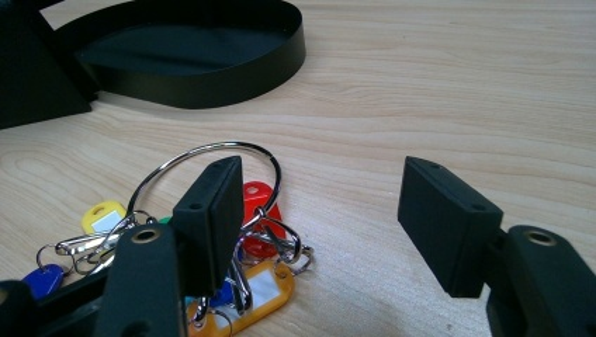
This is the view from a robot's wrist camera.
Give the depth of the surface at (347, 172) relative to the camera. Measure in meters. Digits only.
0.176
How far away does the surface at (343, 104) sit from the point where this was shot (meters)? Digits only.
0.222
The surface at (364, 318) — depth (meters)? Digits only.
0.121
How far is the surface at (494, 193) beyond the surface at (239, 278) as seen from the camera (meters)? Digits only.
0.031
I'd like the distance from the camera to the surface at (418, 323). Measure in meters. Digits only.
0.117
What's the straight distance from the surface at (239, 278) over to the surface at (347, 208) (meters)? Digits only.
0.065
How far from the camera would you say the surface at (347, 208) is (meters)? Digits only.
0.158
